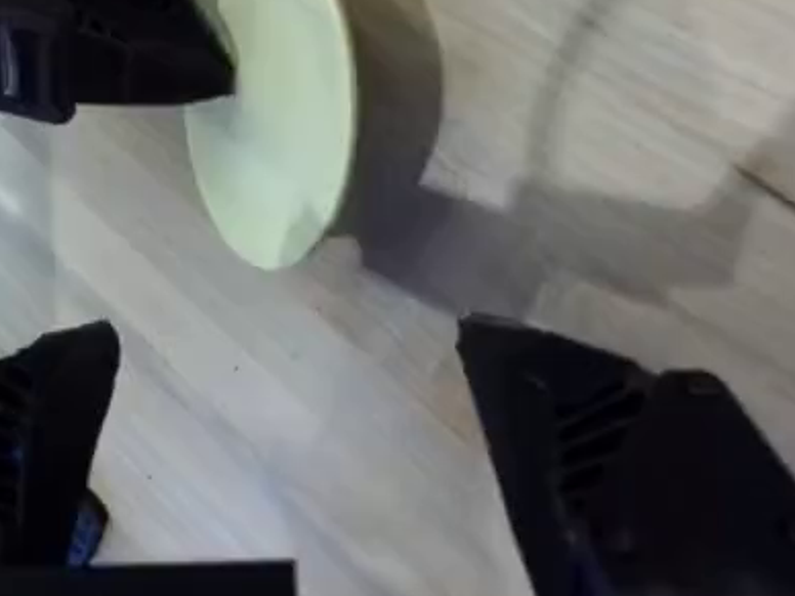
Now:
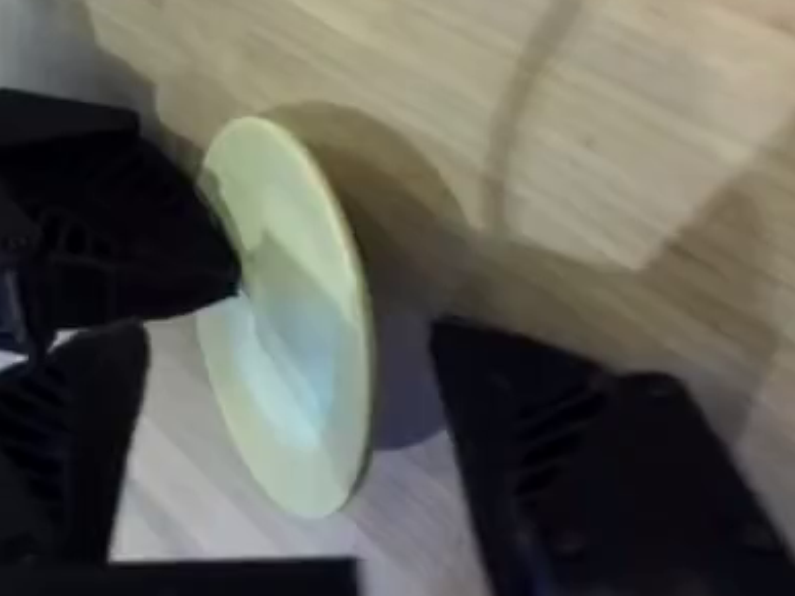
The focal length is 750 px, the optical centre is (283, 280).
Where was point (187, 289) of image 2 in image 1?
[191, 81]
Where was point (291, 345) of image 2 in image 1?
[277, 130]
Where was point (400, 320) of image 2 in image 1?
[367, 114]
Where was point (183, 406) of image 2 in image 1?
[163, 226]
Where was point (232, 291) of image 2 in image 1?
[228, 91]
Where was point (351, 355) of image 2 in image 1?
[334, 109]
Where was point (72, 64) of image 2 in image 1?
out of view
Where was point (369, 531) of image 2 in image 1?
[327, 315]
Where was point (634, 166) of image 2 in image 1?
out of view
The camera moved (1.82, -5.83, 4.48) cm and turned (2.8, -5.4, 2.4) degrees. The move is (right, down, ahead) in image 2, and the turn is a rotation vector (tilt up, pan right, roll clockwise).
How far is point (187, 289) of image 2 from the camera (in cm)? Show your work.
Same point in image 1: (191, 81)
Lens distortion: small
Without the rotation = (191, 81) rotated by (-2.8, 5.4, -2.4) degrees = (255, 124)
Parallax in y = 124 - 289 = -165 px
Pixels from centre = 124 - 280 = -156 px
Depth = (focal length * move down - pixels from centre * move ahead) / parallax = (750 * (-5.83) - (-156) * 4.48) / (-165) = (-4372.5 - (-698.88)) / (-165) = -3673.62 / (-165) = 22.3 cm
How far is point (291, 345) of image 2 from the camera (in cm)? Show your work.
Same point in image 1: (277, 130)
Lens distortion: small
Without the rotation = (277, 130) rotated by (-2.8, 5.4, -2.4) degrees = (342, 166)
Parallax in y = 166 - 345 = -179 px
Pixels from centre = 166 - 280 = -114 px
Depth = (focal length * move down - pixels from centre * move ahead) / parallax = (750 * (-5.83) - (-114) * 4.48) / (-179) = (-4372.5 - (-510.72)) / (-179) = -3861.78 / (-179) = 21.6 cm
